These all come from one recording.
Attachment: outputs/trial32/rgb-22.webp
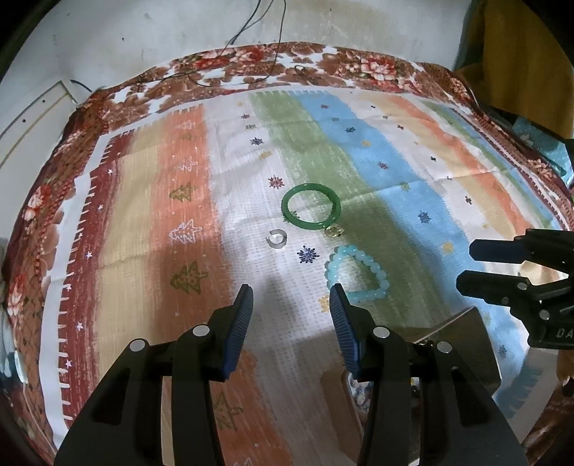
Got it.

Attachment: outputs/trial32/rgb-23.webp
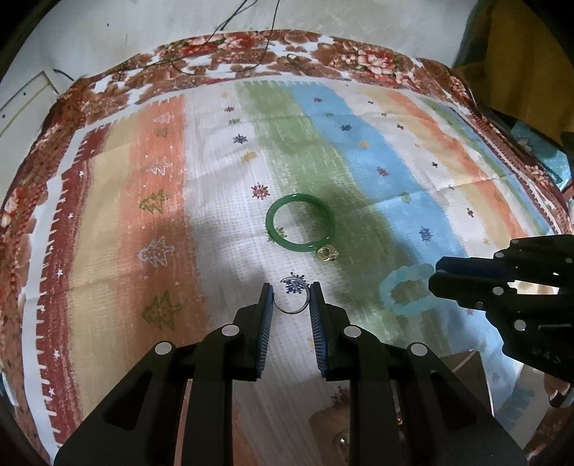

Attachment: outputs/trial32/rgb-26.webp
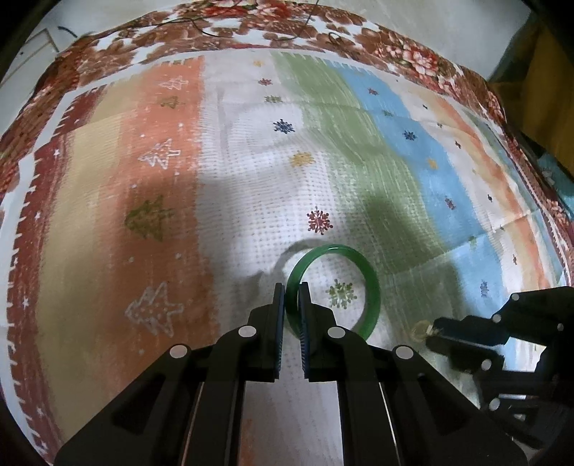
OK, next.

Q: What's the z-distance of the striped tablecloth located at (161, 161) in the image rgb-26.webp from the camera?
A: It's about 16.5 cm away.
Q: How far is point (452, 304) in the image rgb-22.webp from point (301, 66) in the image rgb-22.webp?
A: It's about 83.8 cm.
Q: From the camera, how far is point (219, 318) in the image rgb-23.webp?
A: I'd estimate 18.0 cm.
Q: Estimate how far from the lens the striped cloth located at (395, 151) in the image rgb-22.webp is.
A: Somewhere near 37.2 cm.
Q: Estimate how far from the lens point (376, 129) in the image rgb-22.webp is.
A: Maybe 41.5 cm.
